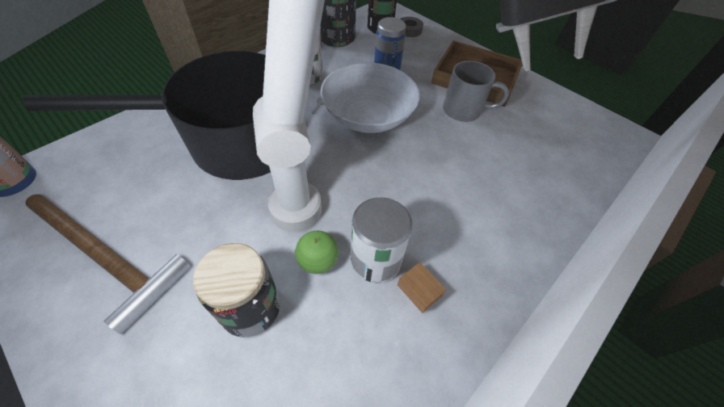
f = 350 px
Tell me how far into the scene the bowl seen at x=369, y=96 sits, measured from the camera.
The bowl seen at x=369, y=96 sits about 726 mm away.

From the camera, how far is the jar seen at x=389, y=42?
Approximately 716 mm.

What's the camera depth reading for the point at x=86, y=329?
It's roughly 445 mm from the lens.

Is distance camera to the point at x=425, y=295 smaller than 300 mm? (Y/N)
N.

